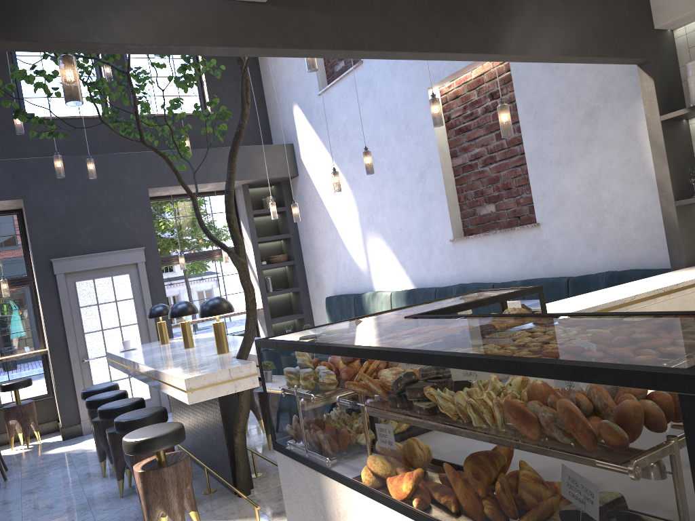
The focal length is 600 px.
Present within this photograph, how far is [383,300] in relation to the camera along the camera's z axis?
7.29 metres

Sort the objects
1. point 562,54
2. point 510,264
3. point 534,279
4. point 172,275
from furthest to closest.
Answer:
point 172,275 > point 510,264 > point 534,279 > point 562,54

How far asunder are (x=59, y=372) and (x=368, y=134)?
4793mm

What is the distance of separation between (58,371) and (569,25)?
6784 mm

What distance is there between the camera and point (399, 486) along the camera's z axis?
5.29 ft

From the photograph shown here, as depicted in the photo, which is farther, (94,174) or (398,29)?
(94,174)

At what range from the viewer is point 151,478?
355 cm

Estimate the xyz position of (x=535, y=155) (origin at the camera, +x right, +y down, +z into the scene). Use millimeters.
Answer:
(1603, -945, 5143)

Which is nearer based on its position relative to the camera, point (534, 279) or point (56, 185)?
point (534, 279)

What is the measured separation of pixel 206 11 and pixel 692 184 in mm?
3241

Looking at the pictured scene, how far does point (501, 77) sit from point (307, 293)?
4939 mm

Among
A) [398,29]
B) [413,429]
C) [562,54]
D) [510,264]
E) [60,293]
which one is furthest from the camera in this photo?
[60,293]

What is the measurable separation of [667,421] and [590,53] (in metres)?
3.20

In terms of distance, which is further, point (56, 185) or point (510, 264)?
point (56, 185)

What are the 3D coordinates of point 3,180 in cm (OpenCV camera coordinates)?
(-416, -104, 728)

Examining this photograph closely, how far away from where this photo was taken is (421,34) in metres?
2.96

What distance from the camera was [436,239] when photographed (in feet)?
21.3

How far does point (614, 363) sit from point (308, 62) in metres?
3.57

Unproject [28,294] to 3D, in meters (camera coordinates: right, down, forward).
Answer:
(-4.23, 0.38, 7.99)

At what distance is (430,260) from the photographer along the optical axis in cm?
664

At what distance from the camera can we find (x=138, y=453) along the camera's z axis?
3.53 meters

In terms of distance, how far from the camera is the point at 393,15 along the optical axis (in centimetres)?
289

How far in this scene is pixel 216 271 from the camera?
9.22 metres
